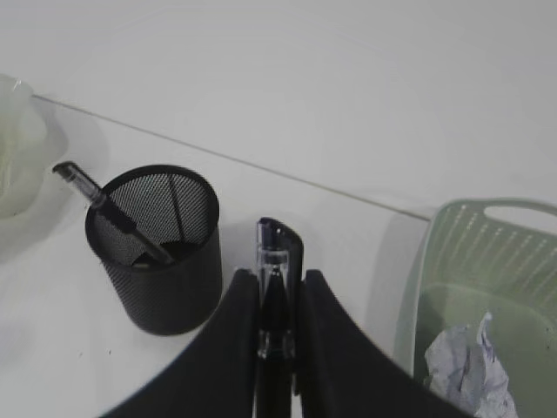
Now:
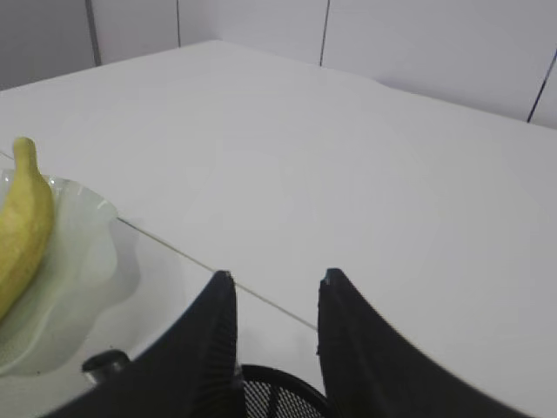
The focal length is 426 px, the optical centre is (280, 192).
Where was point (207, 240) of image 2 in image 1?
[116, 103]
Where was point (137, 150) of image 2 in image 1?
[28, 29]
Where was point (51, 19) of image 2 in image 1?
out of view
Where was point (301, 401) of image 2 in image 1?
[186, 181]
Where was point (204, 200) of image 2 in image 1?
[104, 69]
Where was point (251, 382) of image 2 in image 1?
[156, 177]
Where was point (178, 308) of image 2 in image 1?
[106, 156]
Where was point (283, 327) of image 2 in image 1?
[187, 156]
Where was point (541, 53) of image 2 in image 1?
out of view
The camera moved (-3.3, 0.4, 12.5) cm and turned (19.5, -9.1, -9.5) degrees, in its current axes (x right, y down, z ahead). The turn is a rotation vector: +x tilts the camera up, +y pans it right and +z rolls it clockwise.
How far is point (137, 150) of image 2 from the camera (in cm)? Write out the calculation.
Match in image 1: (28, 29)
Lens distortion: small
Corrected for the turn = (28, 29) rotated by (-19.5, 9.1, 9.5) degrees = (141, 158)
Disparity in y = 158 - 150 = 8 px, too small to triangulate
Depth: about 55.2 cm
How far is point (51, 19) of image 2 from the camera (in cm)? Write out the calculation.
Match in image 1: out of view, so can't triangulate
Depth: about 126.2 cm
